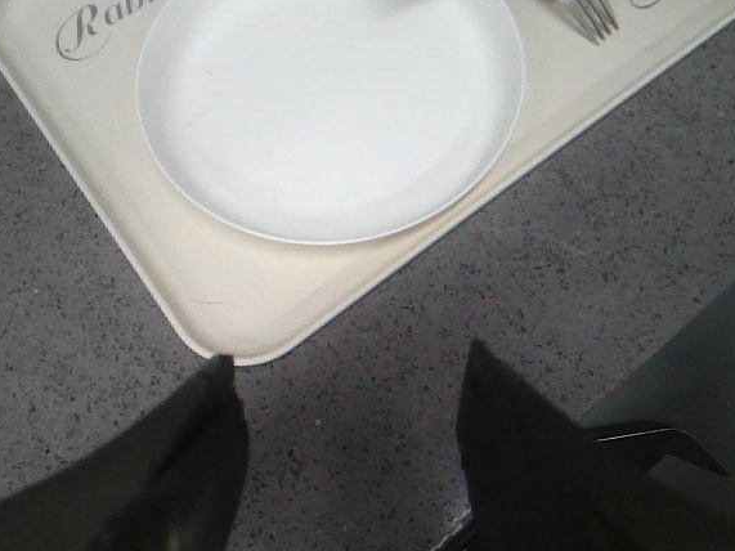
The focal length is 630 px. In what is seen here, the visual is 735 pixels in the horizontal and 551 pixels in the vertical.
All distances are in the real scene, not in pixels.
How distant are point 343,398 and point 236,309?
62 mm

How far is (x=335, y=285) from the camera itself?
0.922ft

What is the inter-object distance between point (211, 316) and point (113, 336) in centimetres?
4.4

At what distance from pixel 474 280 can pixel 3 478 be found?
0.213 metres

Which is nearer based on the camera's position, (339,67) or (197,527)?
(197,527)

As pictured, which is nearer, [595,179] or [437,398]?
[437,398]

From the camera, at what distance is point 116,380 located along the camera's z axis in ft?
0.892

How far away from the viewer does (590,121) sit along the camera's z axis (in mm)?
301

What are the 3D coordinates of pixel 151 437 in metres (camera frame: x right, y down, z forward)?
(-0.029, 0.022, 0.085)

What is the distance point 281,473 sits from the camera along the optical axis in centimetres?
25.6

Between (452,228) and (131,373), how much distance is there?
0.155 meters

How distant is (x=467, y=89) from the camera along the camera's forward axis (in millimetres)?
311

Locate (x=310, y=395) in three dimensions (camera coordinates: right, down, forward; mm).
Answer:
(-24, 51, 267)

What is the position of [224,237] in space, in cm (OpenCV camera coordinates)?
(-6.6, -1.8, 29.1)

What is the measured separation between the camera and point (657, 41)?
0.319m

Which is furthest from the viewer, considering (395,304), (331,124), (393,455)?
(331,124)

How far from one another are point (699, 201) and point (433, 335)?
0.137 m

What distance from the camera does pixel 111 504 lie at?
71 millimetres

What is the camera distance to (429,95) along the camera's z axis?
31.1 centimetres

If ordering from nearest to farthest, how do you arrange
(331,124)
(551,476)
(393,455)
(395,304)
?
(551,476), (393,455), (395,304), (331,124)

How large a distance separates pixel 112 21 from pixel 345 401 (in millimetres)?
241

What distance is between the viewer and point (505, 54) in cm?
30.5

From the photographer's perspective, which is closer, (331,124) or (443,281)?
(443,281)
